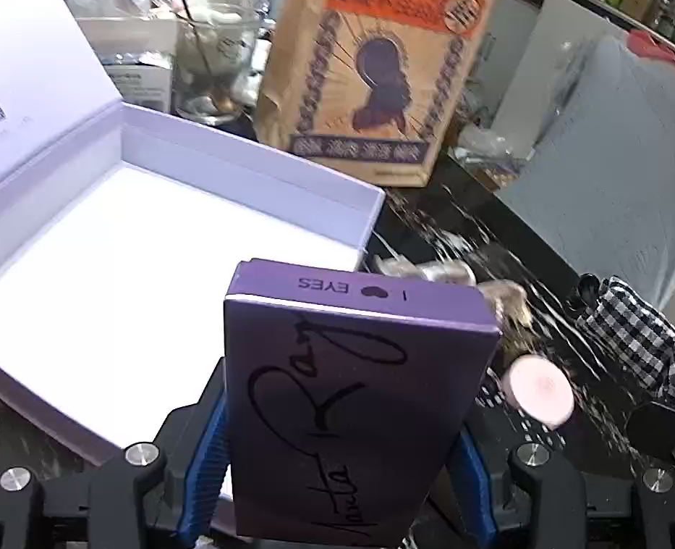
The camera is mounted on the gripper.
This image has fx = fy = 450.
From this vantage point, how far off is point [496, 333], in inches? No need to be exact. 3 in.
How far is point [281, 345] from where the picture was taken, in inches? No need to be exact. 3 in.
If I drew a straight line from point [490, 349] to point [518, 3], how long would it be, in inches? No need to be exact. 92 in.
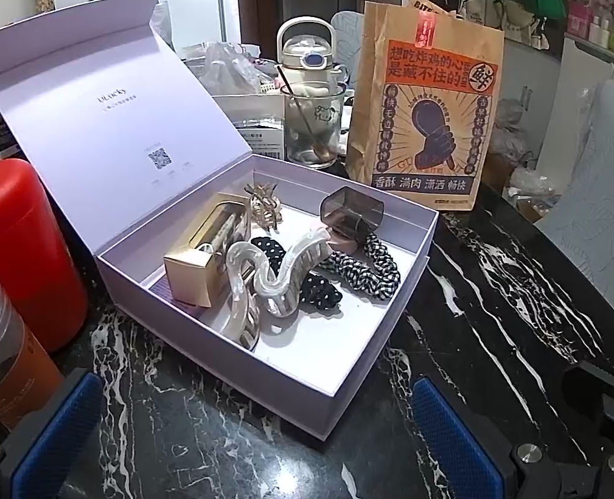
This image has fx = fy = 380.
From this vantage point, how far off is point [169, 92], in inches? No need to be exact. 14 in.
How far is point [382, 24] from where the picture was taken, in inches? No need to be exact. 12 in.
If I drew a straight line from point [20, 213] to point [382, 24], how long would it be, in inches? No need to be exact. 14 in.
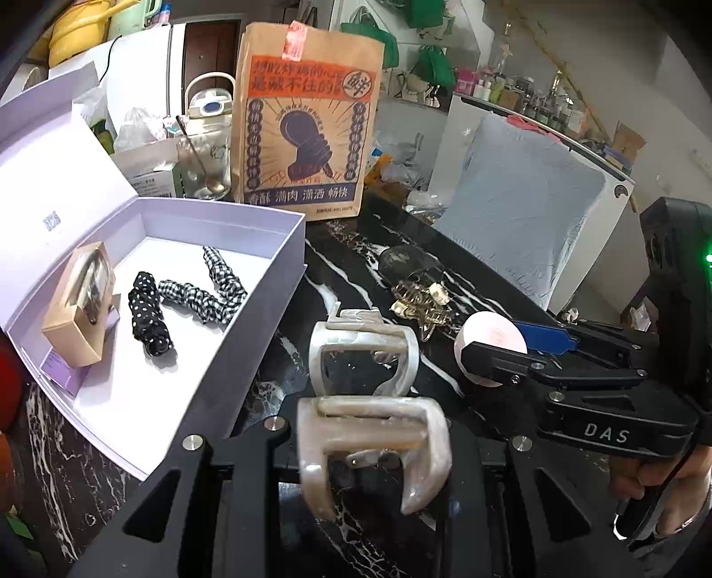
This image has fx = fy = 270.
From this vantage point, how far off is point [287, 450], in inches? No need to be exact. 3 in.
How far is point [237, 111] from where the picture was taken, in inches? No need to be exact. 8 in.
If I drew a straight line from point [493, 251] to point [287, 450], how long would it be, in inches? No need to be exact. 31 in.
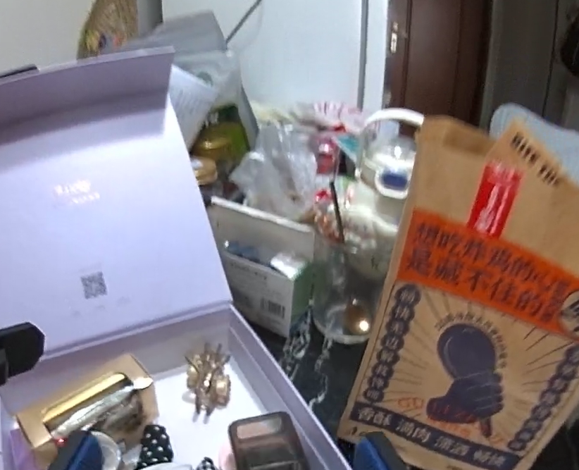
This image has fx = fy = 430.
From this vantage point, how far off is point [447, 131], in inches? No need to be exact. 10 in.
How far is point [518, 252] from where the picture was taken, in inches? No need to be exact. 8 in.
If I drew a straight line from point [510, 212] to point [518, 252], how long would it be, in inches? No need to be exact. 1 in.
